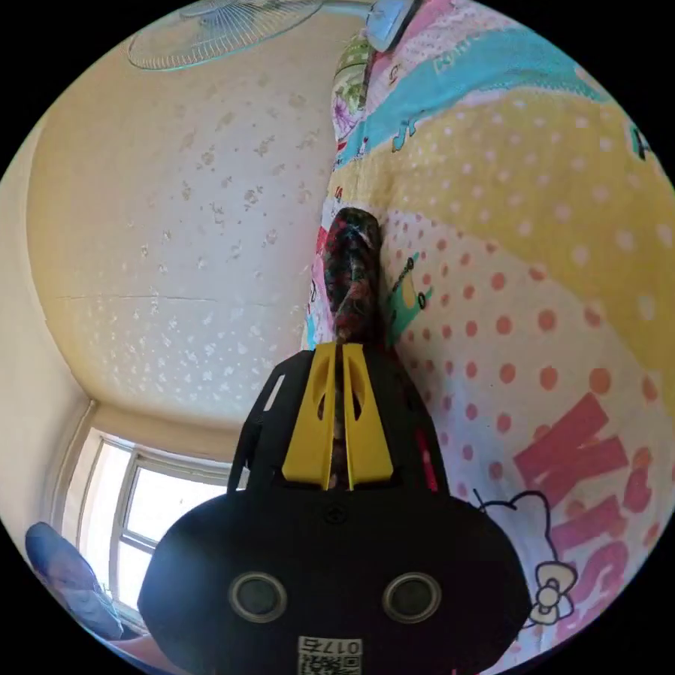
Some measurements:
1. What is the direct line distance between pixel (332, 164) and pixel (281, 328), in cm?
74.9
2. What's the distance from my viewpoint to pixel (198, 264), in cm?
76.2
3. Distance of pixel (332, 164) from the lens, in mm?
627
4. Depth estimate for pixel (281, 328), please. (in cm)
100.6
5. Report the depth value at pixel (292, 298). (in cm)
92.6
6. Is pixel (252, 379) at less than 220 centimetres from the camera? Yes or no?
yes
